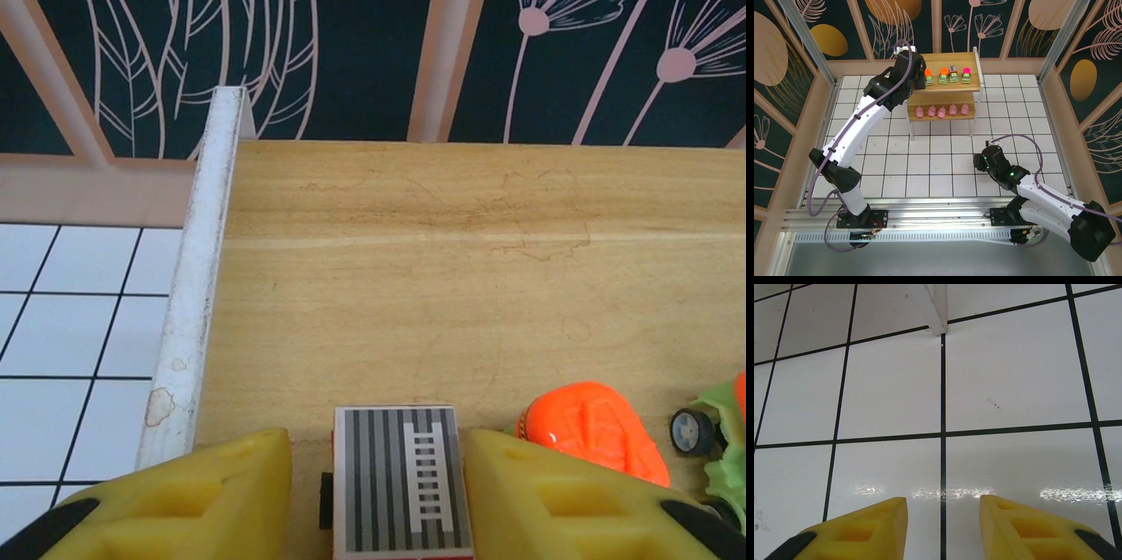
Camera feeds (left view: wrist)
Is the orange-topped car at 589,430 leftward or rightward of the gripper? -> Right
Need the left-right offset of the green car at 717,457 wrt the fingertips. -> Right 93 mm
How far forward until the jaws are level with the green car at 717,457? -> 22 mm
